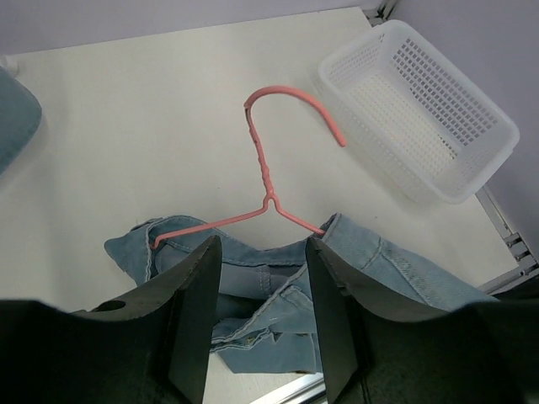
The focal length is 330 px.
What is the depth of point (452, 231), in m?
0.637
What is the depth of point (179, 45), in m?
0.677
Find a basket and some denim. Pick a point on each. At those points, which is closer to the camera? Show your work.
Basket: pixel (401, 101), depth ~ 73.1 cm
Denim: pixel (264, 330), depth ~ 28.2 cm
Comparison: 28.2 < 73.1
Closer to the camera: denim
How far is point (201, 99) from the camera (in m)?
0.639
